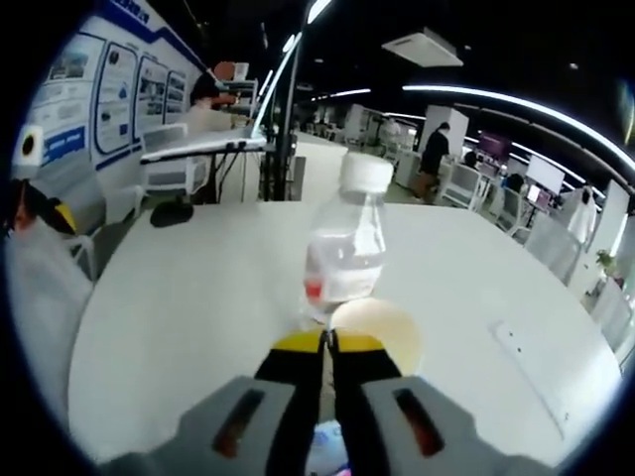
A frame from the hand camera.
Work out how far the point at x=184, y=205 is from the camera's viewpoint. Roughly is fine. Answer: About 0.36 metres
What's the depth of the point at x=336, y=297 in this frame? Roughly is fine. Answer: About 0.14 metres
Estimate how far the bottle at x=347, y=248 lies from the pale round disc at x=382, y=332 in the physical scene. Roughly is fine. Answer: About 0.07 metres
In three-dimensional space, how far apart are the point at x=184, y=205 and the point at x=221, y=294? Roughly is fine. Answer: About 0.25 metres
